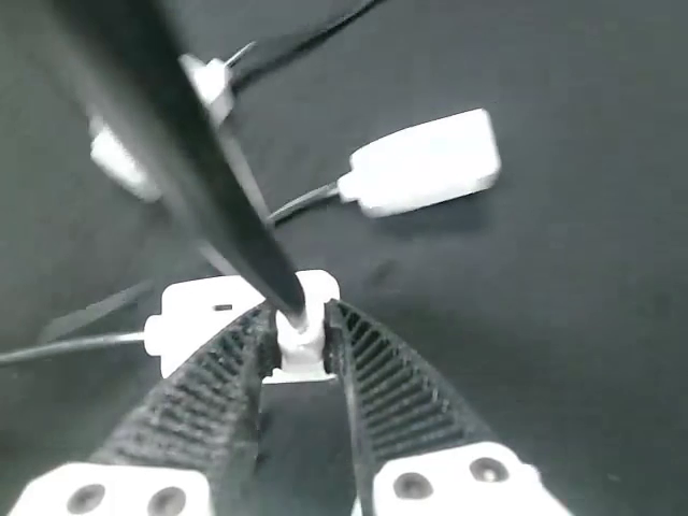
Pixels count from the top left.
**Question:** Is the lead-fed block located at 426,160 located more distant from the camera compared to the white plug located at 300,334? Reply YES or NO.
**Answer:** YES

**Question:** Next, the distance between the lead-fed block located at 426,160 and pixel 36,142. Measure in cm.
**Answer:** approx 17.7 cm

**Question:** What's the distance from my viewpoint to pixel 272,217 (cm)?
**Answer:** About 21.4 cm.

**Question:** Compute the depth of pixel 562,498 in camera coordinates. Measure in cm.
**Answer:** It's about 18.0 cm away.

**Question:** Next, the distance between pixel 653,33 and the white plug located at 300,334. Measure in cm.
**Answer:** 24.5 cm or so.

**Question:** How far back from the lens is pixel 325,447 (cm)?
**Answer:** That's 18.6 cm.

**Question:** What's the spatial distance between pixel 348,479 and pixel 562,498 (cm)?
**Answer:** Estimated: 7.9 cm.

